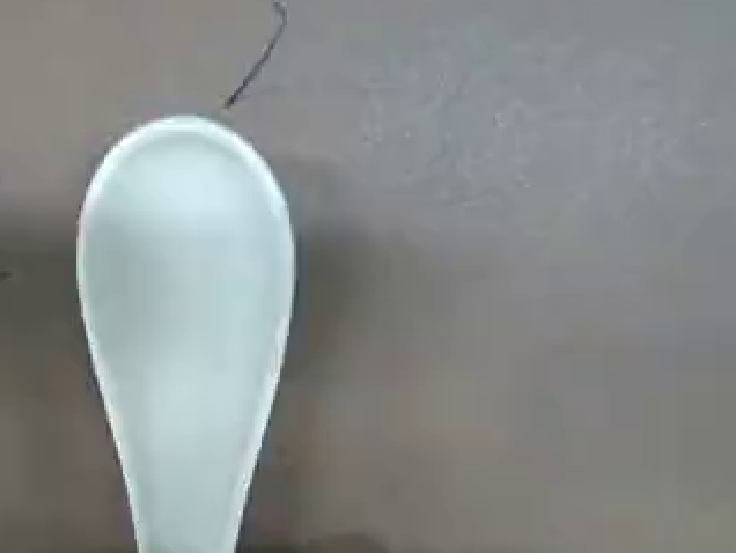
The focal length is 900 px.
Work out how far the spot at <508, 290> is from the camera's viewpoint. 16.5 centimeters.
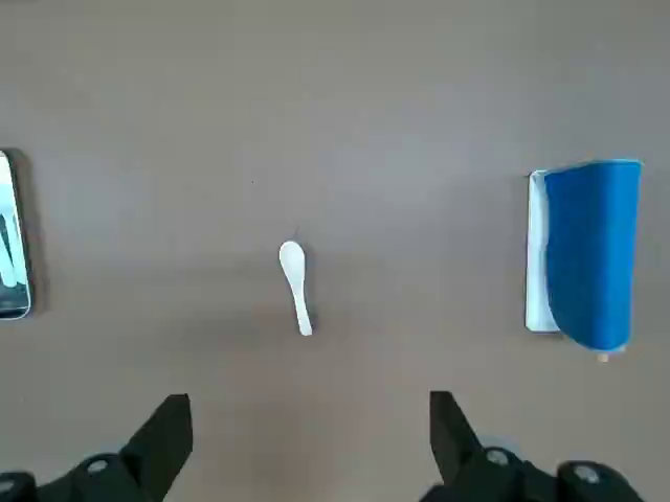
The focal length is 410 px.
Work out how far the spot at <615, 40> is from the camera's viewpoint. 56.5 centimeters.
